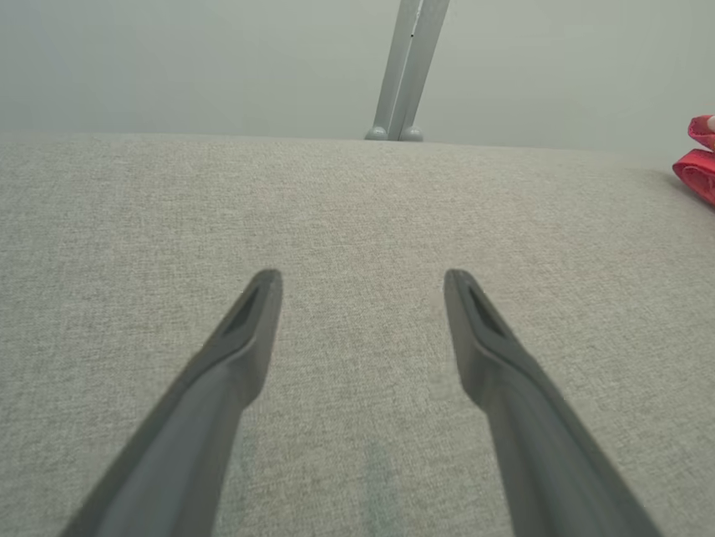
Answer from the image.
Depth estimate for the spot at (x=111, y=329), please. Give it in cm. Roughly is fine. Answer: 16 cm.
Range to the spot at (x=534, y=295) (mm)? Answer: 222 mm.
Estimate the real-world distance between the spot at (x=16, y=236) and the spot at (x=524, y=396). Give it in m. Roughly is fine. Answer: 0.23 m.
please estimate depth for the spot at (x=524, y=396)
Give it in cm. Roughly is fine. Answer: 7 cm.
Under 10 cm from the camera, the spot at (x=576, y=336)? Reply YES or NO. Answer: NO.
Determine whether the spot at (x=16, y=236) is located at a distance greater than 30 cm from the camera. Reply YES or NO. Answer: NO.
